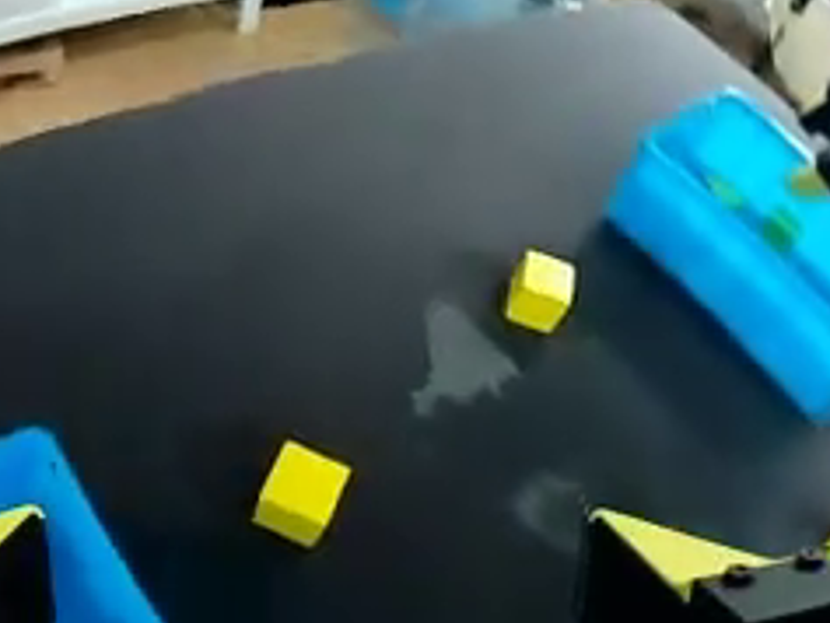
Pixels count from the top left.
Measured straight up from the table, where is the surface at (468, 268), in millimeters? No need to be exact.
0

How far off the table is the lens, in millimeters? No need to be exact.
311

